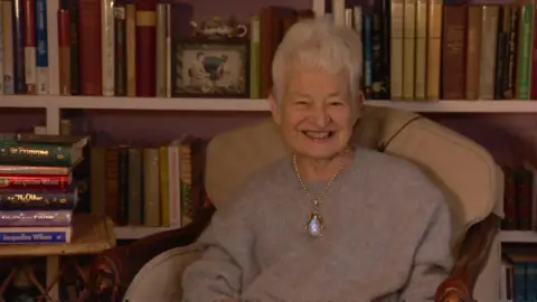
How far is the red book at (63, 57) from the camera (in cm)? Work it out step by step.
Endpoints: (64, 9), (65, 95)
True span ≈ 25.1 cm
Apparent span = √((65 - 64)² + (95 - 9)²) = 86 px
Focal length ≈ 830 px
Depth = focal length × true span / apparent span = 830 × 25.1 / 86 = 242.2 cm
